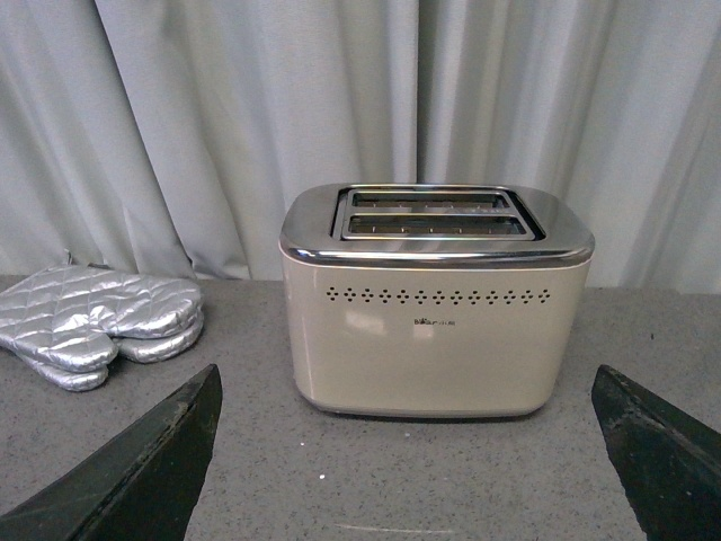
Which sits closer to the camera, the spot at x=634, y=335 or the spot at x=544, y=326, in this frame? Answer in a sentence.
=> For the spot at x=634, y=335 versus the spot at x=544, y=326, closer to the camera is the spot at x=544, y=326.
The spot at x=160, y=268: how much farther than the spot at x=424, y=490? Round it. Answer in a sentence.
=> Measured from the camera, the spot at x=160, y=268 sits behind the spot at x=424, y=490 by 27 cm.
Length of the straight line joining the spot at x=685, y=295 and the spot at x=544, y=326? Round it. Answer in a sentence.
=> The distance of the spot at x=685, y=295 from the spot at x=544, y=326 is about 38 cm.
